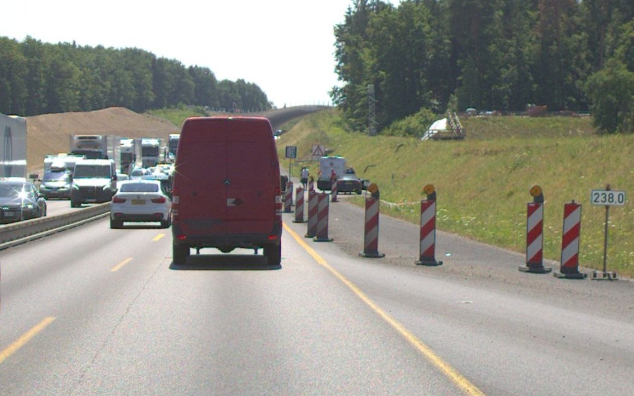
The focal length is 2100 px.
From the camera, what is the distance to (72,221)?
5865 centimetres

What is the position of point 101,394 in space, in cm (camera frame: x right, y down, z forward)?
(-152, 138, 1482)

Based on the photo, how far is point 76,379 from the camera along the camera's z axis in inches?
624

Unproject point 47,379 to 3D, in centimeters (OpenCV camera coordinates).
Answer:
(-203, 136, 1578)

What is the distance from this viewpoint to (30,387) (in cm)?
1514

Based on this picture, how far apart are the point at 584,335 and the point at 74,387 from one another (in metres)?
6.85

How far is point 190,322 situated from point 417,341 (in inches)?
133

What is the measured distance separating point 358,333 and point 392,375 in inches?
154

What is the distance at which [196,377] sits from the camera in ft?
52.7

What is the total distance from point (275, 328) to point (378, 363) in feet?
12.4

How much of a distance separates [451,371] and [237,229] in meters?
19.2

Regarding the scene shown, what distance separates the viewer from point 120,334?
65.9ft

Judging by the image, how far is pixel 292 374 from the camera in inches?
648

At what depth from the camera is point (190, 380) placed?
15.8 metres

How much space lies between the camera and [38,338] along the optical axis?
1977 cm

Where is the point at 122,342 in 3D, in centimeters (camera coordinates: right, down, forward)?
(-180, 132, 1929)

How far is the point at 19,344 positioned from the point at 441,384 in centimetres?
498

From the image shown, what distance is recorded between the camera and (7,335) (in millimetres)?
19715
